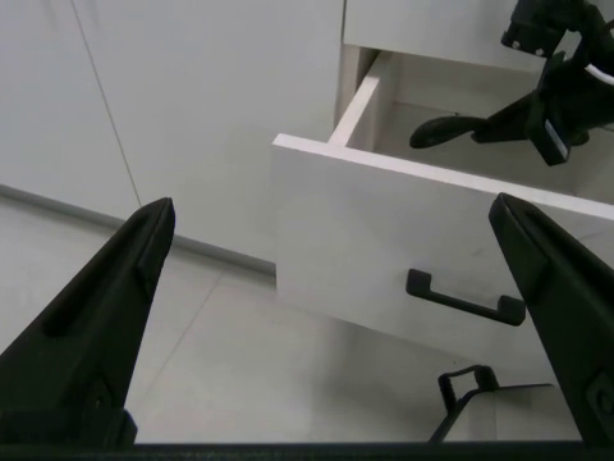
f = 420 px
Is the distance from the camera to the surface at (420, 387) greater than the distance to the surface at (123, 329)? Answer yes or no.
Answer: Yes
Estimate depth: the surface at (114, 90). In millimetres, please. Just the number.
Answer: 654
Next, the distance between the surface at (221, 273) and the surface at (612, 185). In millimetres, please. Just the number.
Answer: 680
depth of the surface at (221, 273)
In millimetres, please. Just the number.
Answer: 874
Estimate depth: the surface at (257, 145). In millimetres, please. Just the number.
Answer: 627
